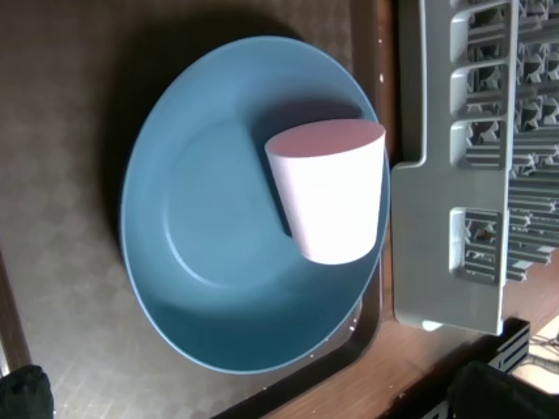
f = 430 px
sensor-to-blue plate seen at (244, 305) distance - 30.8 cm
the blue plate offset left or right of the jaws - 0.4 cm left
